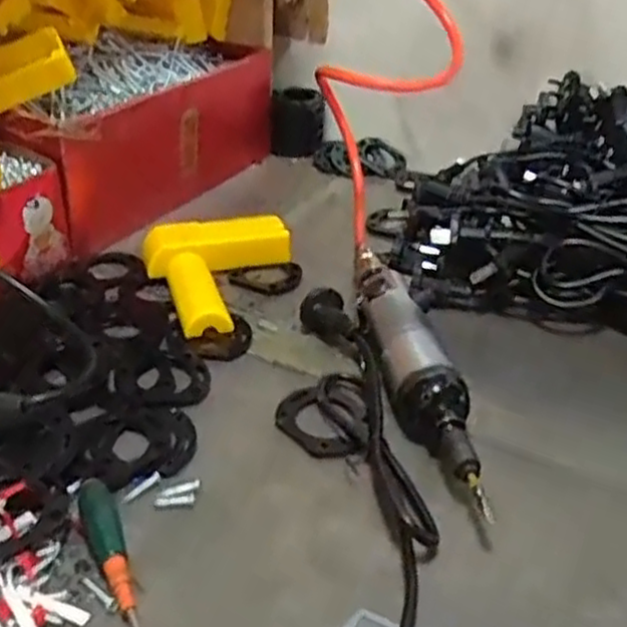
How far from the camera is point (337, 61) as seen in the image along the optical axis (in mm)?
972

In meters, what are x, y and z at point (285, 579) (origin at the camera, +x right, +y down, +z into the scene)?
(-0.013, 0.127, 0.363)

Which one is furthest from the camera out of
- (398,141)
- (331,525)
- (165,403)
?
(398,141)

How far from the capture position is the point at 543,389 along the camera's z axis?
1.593 ft

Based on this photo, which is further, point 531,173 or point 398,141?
point 398,141

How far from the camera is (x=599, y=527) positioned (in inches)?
15.65

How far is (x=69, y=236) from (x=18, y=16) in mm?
226

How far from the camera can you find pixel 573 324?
0.55 metres

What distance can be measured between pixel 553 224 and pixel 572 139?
13.4 cm

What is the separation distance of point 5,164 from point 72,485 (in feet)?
0.96

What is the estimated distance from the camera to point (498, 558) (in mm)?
375

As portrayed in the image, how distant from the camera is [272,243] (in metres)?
0.60

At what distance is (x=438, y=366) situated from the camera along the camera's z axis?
0.43m

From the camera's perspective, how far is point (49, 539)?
0.37 m

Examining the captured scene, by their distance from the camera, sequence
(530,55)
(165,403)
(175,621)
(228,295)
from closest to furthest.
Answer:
(175,621) < (165,403) < (228,295) < (530,55)

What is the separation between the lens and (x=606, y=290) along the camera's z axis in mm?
534

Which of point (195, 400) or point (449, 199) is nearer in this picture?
point (195, 400)

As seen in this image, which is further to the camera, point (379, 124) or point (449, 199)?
point (379, 124)

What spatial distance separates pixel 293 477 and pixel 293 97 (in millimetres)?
497

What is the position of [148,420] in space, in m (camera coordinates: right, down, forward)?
(-0.095, 0.062, 0.435)

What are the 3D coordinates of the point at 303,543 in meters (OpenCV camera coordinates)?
(-0.005, 0.115, 0.381)

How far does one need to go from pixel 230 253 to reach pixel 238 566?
0.28 m

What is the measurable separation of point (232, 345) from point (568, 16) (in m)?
0.42
